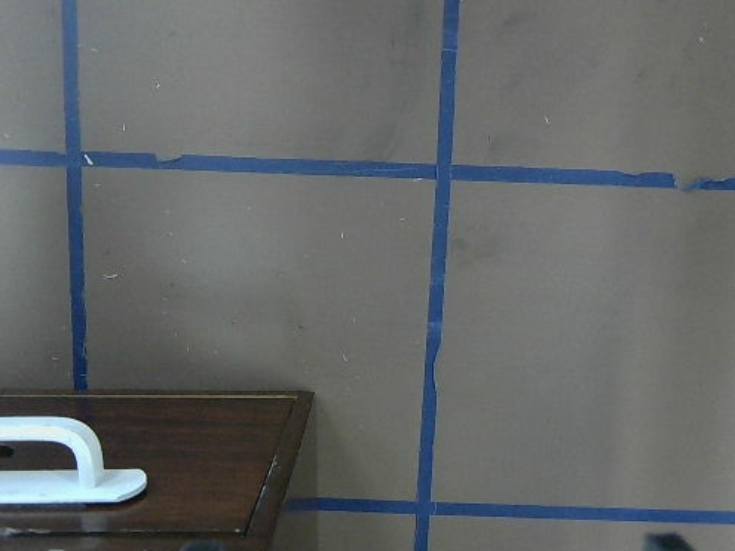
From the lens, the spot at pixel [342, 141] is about 45.6 centimetres away.
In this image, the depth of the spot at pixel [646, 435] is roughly 48.3 centimetres.
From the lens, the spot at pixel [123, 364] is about 48.0 centimetres away.
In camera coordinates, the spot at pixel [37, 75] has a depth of 45.3 centimetres.
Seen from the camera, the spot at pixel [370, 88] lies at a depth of 45.1 centimetres.
